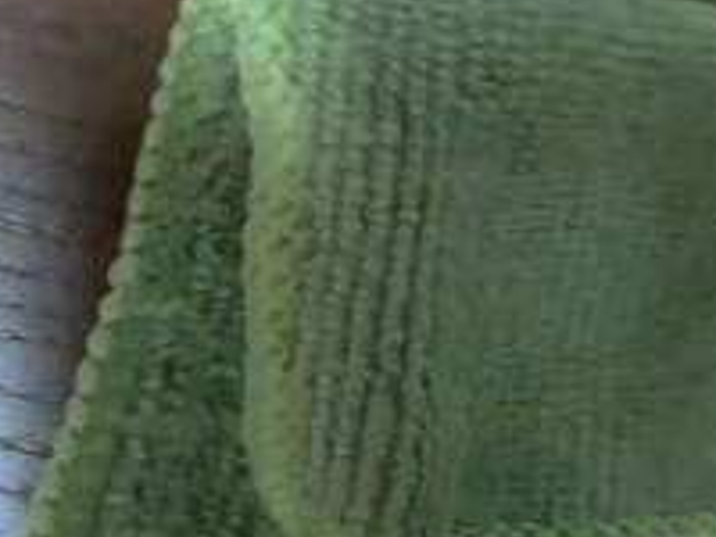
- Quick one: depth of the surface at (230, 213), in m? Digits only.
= 0.105
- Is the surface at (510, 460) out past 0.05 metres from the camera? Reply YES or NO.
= YES
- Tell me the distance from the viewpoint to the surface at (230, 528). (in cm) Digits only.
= 11.1
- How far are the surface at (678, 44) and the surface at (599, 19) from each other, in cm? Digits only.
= 0.8
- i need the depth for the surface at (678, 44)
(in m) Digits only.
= 0.103
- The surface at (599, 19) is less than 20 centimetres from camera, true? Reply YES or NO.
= YES
